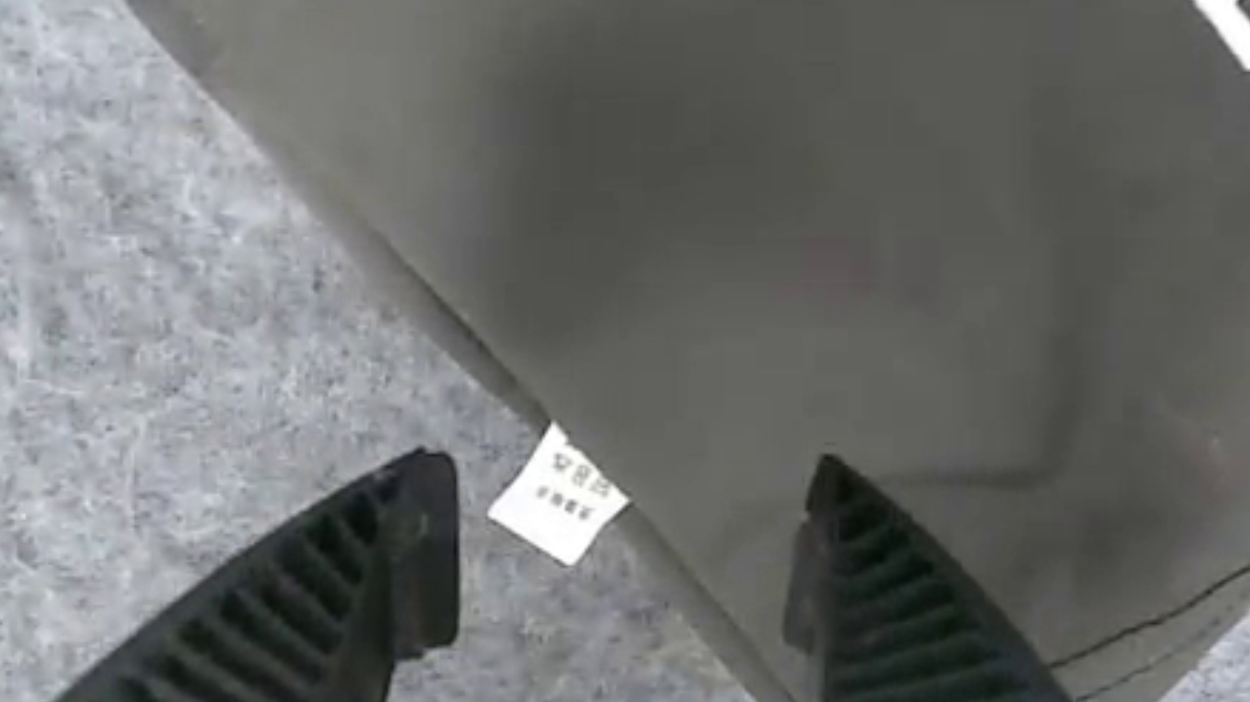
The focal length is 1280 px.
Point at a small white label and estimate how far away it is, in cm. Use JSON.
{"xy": [563, 497], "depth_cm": 15.6}
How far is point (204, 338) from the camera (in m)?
0.213
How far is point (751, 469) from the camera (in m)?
0.160
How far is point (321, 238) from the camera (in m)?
0.207
